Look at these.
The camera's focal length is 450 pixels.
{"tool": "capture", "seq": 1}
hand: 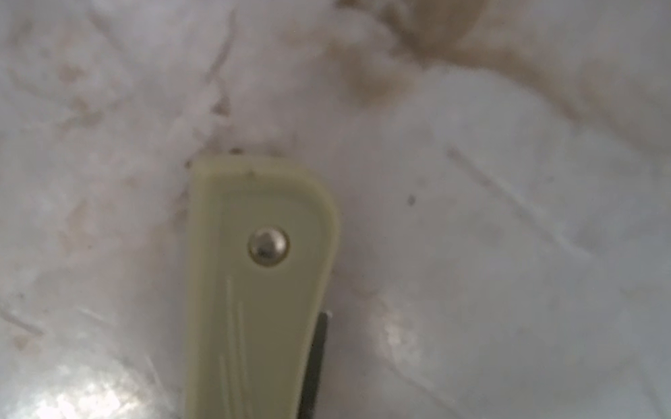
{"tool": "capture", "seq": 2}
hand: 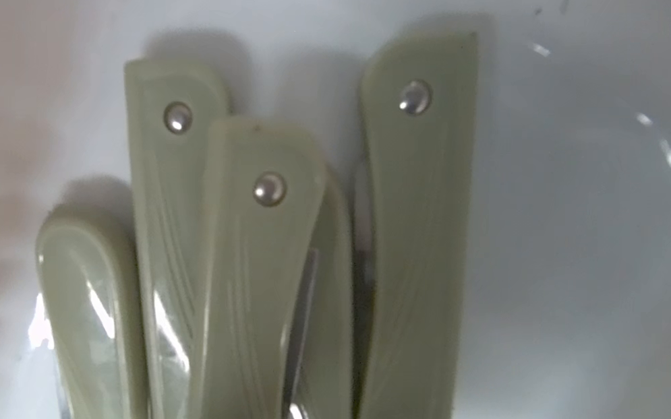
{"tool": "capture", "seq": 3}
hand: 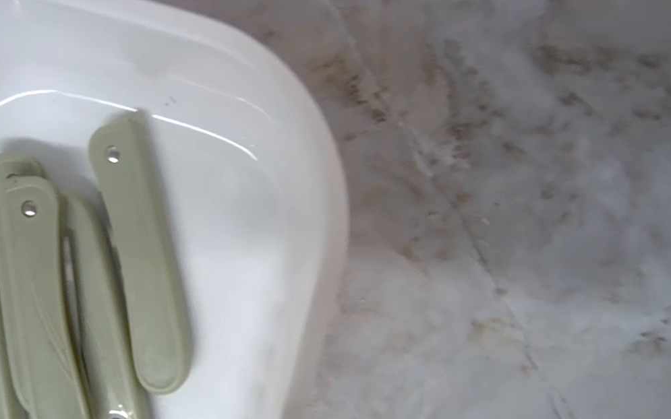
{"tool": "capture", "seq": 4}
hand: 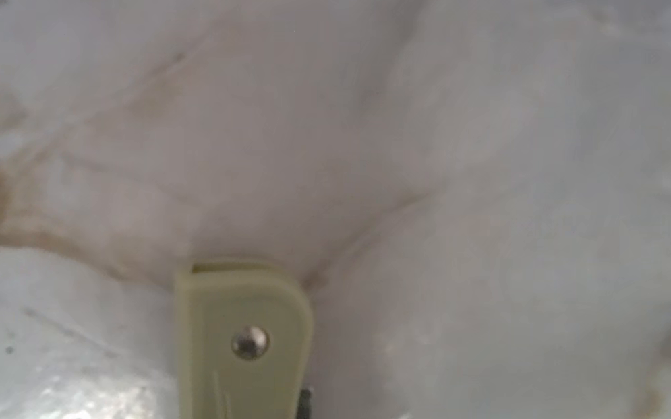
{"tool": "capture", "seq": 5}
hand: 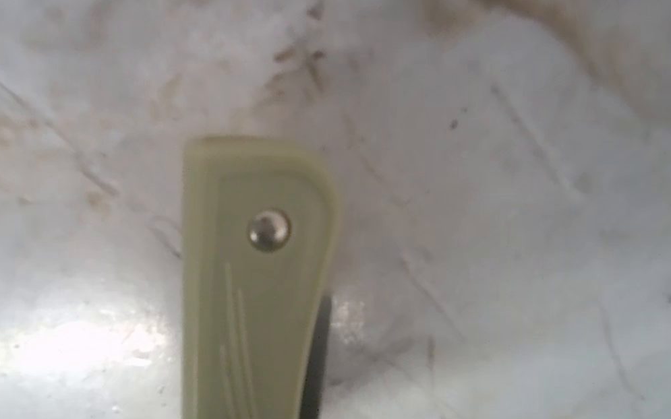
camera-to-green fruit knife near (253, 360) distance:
0.067 m
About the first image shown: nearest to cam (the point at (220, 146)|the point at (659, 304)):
The point at (220, 146)
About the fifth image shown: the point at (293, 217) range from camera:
0.064 m
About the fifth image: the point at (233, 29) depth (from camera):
0.081 m
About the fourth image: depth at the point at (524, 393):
0.091 m
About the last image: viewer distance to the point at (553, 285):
0.110 m
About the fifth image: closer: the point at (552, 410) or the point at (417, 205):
The point at (417, 205)
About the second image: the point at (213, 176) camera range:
0.085 m
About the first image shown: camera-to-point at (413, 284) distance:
0.080 m
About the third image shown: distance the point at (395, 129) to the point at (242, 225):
0.067 m
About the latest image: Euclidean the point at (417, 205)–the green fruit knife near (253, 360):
0.047 m
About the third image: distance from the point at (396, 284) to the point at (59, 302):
0.129 m
